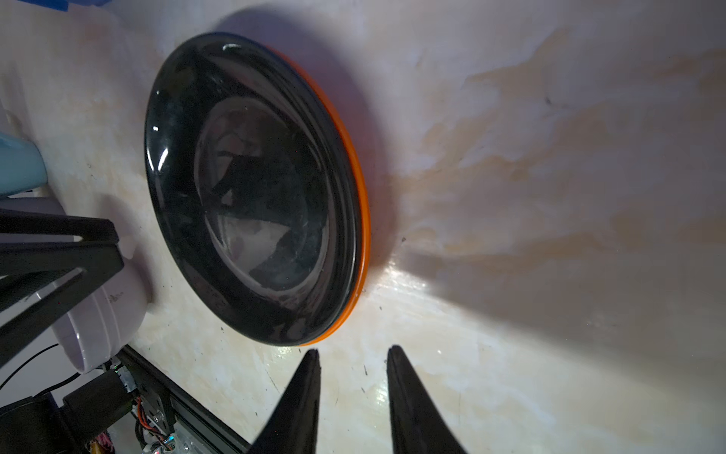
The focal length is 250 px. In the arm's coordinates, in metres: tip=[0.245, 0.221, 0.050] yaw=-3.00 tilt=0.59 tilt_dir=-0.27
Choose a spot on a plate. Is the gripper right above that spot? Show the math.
Plate: at (255, 188)
Where the gripper would land: (391, 307)
Offset right in the picture ~ -0.069 m
Offset up in the picture ~ 0.054 m
Picture right, in the arm's axes = (cos(yaw), sin(yaw)) = (cos(-3.00), sin(-3.00)) = (-0.990, -0.141)
Picture up, in the arm's axes = (-sin(yaw), cos(yaw)) = (0.141, -0.990)
Move = offset right * picture right + offset up * picture up = -0.069 * (-0.990, -0.141) + 0.054 * (0.141, -0.990) = (0.076, -0.044) m
New position = tip + move = (0.245, 0.221) + (0.076, -0.044) = (0.321, 0.177) m
Length of the move = sqrt(0.076**2 + (-0.044)**2) = 0.088 m
Lined up (within 0.02 m)? 0.088 >= 0.02, so no
